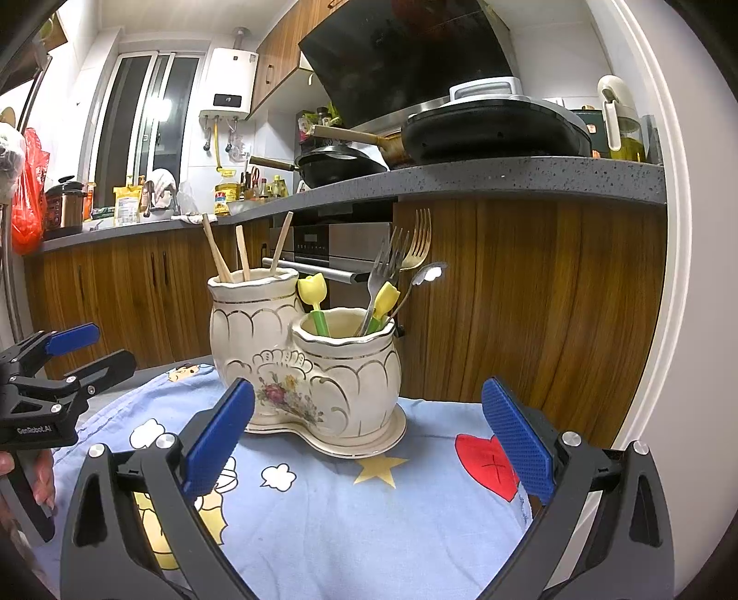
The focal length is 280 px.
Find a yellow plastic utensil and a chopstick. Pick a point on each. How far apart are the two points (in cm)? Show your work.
Yellow plastic utensil: pixel (388, 297), depth ≈ 23.2 cm
Chopstick: pixel (239, 230), depth ≈ 27.3 cm
Gap in the image plane ≈ 16.8 cm
Depth gap = 27.3 − 23.2 = 4.1 cm
Straight-line distance = √(gap in the image plane² + depth gap²) = √(16.8² + 4.1²) = 17.3 cm
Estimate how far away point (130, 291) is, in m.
0.982
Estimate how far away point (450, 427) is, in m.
0.259
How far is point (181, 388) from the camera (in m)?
0.291
